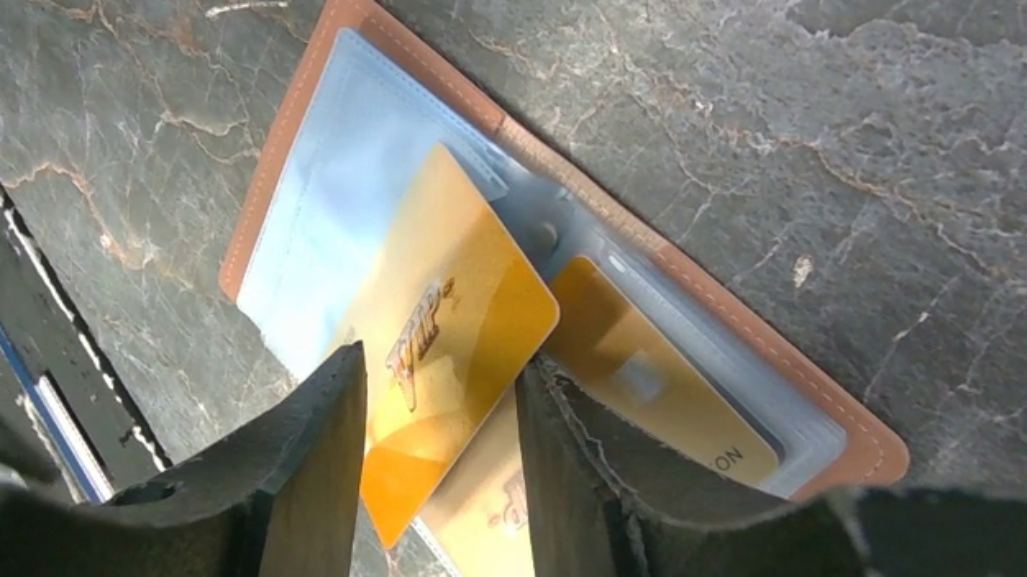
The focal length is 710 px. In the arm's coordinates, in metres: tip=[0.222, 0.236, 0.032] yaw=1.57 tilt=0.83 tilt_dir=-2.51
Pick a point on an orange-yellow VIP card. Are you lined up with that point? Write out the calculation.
Orange-yellow VIP card: pixel (453, 310)
Where the gripper would land, going straight down: (451, 353)
Gap right in the image ≈ -0.001 m
Gap up in the image ≈ 0.009 m
Image right, in the arm's axes = (cos(yaw), sin(yaw)) = (cos(1.57), sin(1.57)) = (0.001, 1.000)
Image up, in the arm's axes = (-sin(yaw), cos(yaw)) = (-1.000, 0.001)
Move = gap right * image right + gap up * image up = -0.001 * (0.001, 1.000) + 0.009 * (-1.000, 0.001) = (-0.009, -0.001) m
Target = tip + move = (0.222, 0.236) + (-0.009, -0.001) = (0.213, 0.235) m
Distance to move = sqrt((-0.009)^2 + (-0.001)^2) = 0.009 m
Lined up (within 0.02 m)? 0.009 < 0.02, so yes
